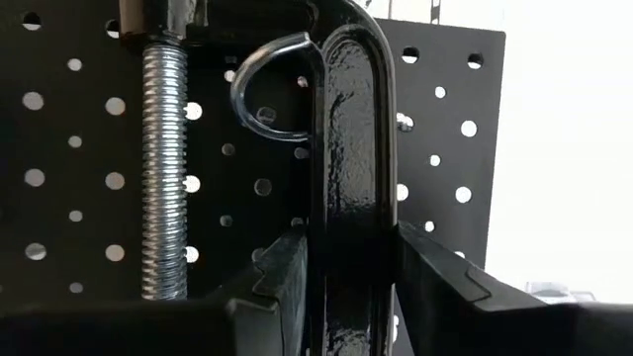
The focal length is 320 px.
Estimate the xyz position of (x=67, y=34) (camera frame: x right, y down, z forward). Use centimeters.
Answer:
(-8.9, -5.2, 11.2)

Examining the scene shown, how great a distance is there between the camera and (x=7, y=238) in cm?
11.5

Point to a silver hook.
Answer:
(239, 92)

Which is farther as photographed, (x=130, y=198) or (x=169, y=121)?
(x=130, y=198)

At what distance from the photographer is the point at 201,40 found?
0.094 m

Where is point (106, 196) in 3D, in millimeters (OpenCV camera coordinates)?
(-78, 6, 117)

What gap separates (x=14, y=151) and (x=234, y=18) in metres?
0.094

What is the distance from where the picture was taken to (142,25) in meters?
0.088

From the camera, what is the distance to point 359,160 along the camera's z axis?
9.8cm

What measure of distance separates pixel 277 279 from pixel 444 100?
9.8cm

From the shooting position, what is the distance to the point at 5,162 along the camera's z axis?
11.3 centimetres

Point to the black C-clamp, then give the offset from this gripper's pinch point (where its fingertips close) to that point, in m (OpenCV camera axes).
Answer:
[345,148], offset (-0.002, -0.028, -0.012)

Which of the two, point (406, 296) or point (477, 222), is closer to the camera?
point (406, 296)

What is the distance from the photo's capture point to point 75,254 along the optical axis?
0.117 metres

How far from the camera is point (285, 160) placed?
0.121m

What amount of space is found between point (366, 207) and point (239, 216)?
50 mm

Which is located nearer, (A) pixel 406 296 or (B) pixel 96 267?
(A) pixel 406 296

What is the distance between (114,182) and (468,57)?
0.474 ft

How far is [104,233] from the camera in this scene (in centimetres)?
11.7
